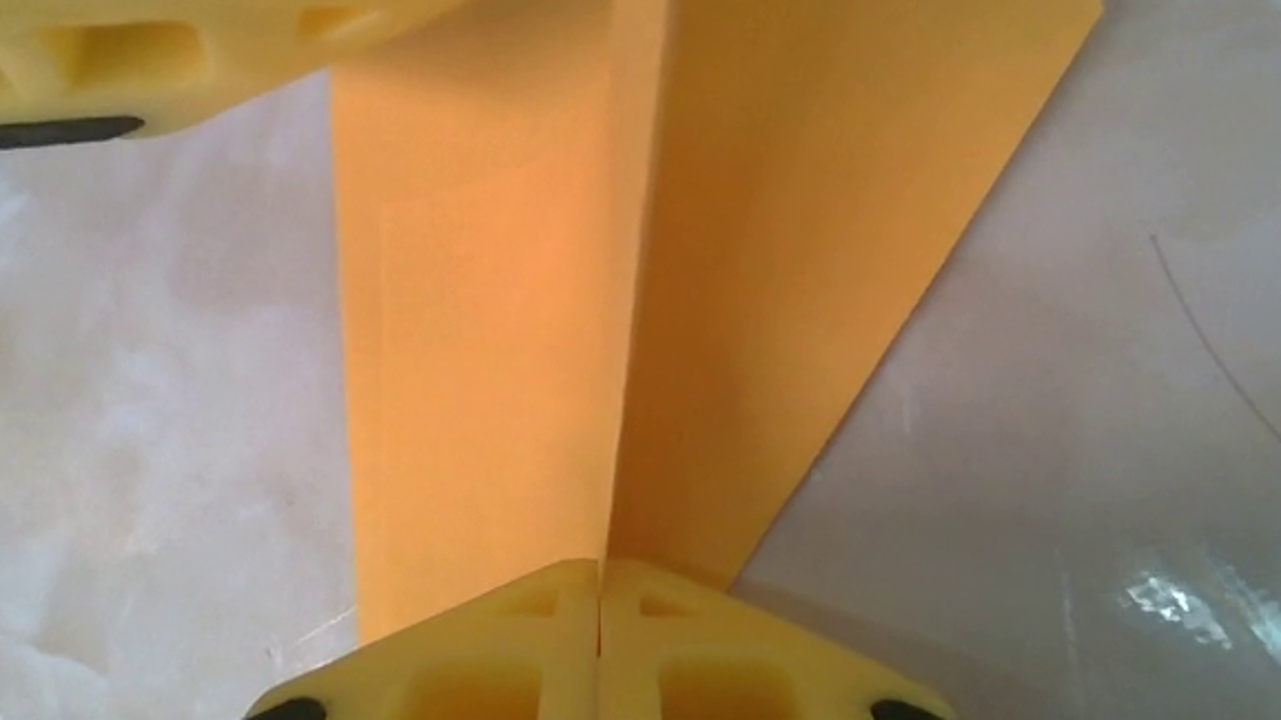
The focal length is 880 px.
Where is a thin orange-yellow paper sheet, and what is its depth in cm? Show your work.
Pixel: (654, 196)
Edge pixels: (337, 187), (989, 187)
Apparent span = 989 - 337 = 652 px
True span ≈ 8.2 cm
Distance = focal length · true span / apparent span = 880 · 8.2 / 652 = 11.1 cm
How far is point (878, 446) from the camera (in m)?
0.090
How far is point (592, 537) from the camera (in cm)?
10.2
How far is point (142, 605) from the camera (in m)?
0.117
